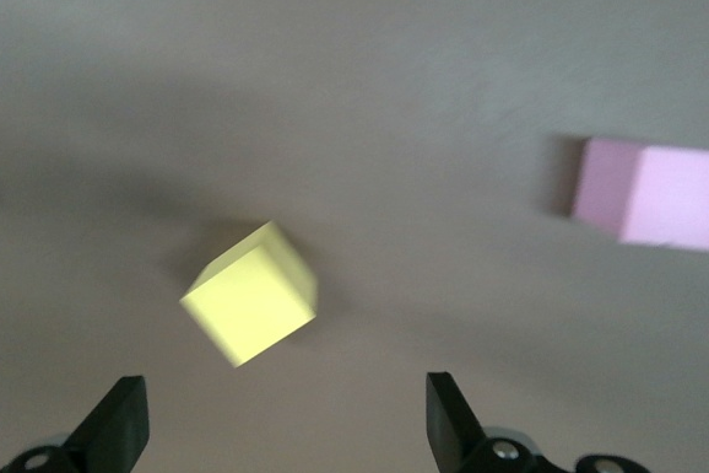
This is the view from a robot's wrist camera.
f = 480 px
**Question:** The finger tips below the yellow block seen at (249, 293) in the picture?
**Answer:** yes

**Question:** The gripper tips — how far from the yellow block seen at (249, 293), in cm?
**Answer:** 13.4

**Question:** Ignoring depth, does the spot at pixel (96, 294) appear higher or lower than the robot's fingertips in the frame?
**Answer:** higher

